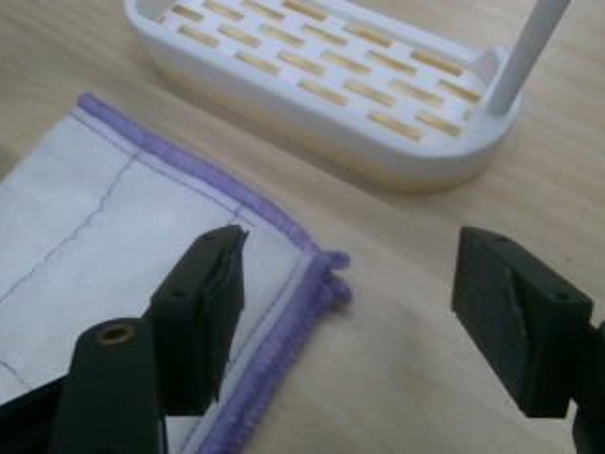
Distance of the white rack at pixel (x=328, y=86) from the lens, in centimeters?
About 16.3 cm.

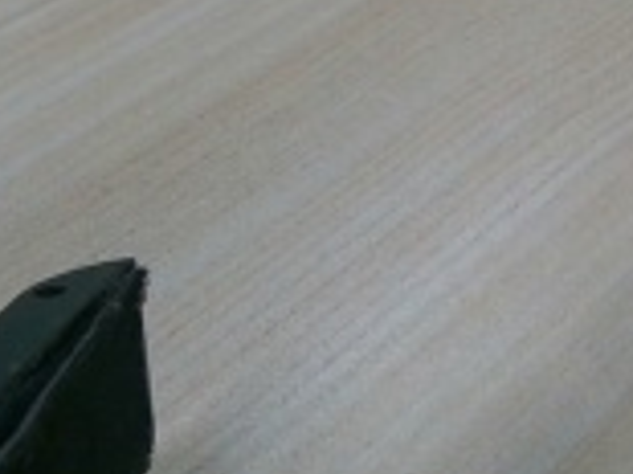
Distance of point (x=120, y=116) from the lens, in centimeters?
About 14.4 cm.

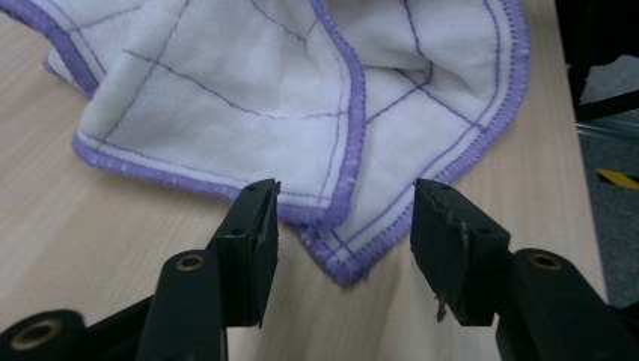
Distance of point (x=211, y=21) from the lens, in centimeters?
About 13.3 cm.

